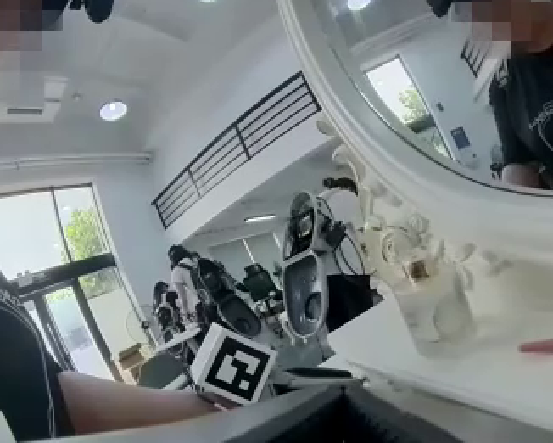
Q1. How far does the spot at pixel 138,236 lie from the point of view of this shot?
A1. About 5690 millimeters

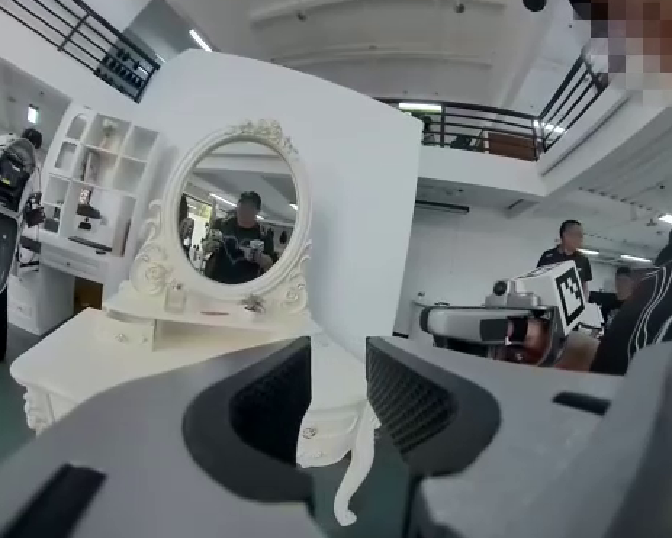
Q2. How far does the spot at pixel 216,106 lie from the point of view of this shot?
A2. About 1550 millimeters

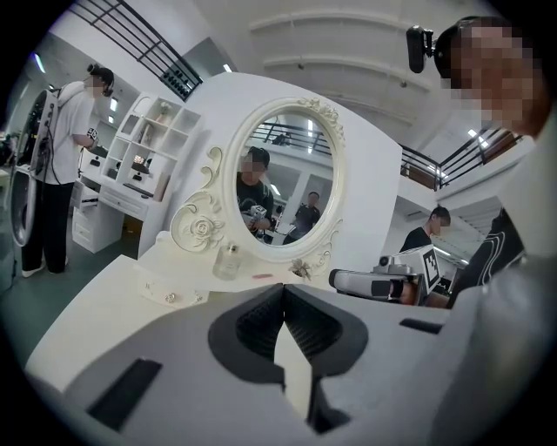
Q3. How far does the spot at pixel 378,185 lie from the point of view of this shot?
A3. About 797 millimeters

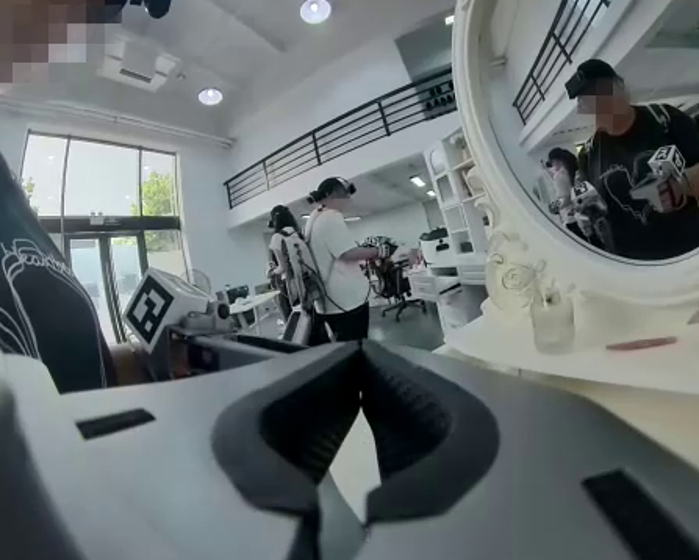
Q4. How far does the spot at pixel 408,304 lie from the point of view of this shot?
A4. About 3555 millimeters

